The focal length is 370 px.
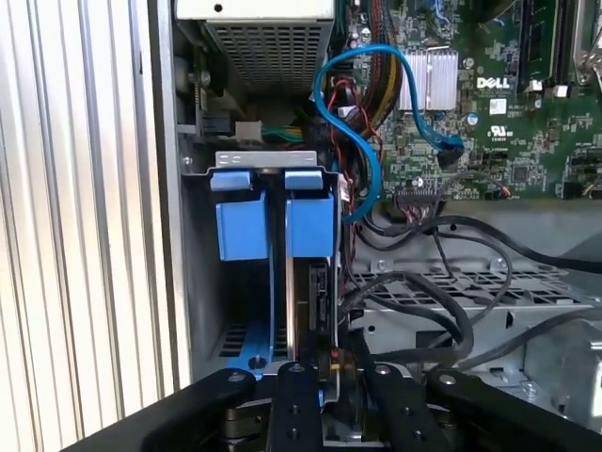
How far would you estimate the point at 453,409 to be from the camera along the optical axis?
91 millimetres

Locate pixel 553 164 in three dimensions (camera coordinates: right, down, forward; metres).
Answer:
(0.208, -0.055, 0.303)

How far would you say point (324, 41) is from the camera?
0.552 feet

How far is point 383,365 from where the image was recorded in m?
0.112

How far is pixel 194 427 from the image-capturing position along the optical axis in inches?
3.46

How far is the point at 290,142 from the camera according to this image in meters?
0.237

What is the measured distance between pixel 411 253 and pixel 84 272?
0.935ft

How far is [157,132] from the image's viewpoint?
149 mm

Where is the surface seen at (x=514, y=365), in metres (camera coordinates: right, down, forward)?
(0.139, 0.088, 0.240)

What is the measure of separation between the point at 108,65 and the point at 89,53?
1.7 cm

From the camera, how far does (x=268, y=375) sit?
0.358 feet

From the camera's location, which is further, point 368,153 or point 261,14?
point 368,153

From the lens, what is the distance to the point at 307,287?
0.176 m

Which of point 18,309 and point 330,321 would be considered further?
point 18,309

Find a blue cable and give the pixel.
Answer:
(361,142)

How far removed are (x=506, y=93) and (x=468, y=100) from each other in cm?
3.1

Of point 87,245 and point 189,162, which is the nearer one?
point 189,162

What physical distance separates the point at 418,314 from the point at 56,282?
0.986 feet

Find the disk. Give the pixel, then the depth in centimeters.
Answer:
(318, 283), 17.6 centimeters
